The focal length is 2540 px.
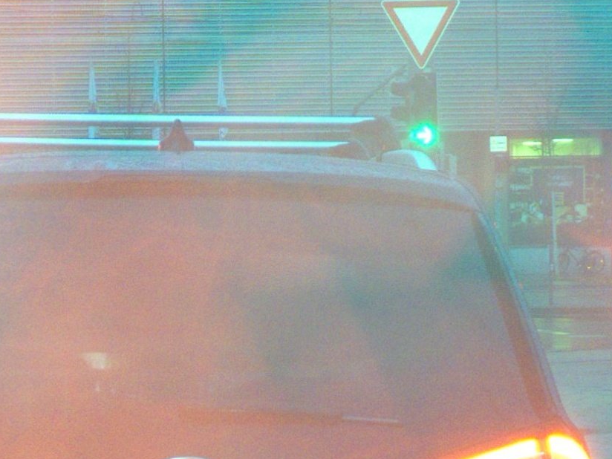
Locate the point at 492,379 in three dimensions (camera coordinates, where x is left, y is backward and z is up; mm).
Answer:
(-350, -4783, -281)

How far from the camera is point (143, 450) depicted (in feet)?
15.6

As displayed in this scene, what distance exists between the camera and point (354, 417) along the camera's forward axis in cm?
478

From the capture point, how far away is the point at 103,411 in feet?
15.6

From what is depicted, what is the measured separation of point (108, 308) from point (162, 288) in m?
0.11

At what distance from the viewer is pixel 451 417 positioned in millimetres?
4748

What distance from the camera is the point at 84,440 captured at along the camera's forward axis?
4.76 metres

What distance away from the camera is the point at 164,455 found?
474 cm

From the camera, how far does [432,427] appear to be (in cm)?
476

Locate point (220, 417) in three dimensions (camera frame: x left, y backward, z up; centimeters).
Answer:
(16, -479, -35)

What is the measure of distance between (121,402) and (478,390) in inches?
27.2

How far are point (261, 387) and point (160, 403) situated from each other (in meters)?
0.19

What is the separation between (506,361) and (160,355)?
2.18 feet

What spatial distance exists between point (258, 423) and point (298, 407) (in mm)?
108

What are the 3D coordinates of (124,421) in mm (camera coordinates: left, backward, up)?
(339, -4743, -357)

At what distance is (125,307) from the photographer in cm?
476

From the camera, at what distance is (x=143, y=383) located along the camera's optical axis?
15.5ft

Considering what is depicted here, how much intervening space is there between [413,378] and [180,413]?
44 cm
